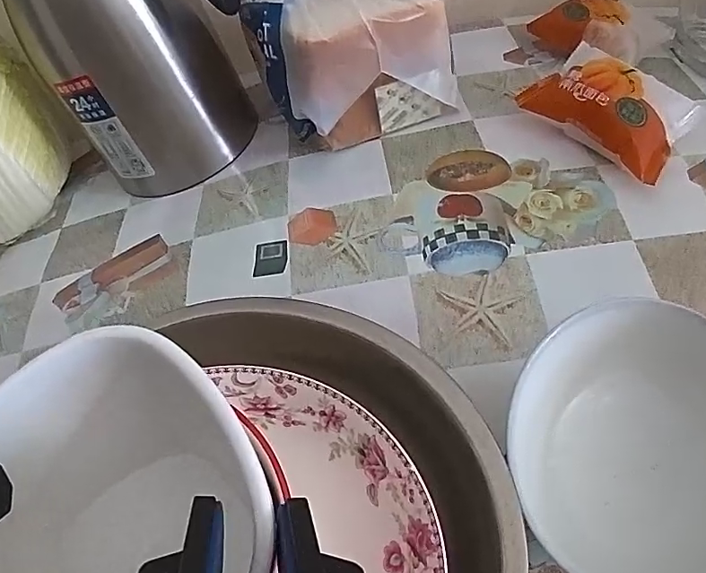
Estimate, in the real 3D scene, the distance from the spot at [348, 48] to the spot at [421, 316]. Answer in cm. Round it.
16 centimeters.

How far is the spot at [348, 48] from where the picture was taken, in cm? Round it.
30 centimeters.

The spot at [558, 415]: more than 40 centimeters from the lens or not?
No.

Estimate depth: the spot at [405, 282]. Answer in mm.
300 millimeters.

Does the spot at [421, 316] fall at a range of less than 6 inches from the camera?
No.

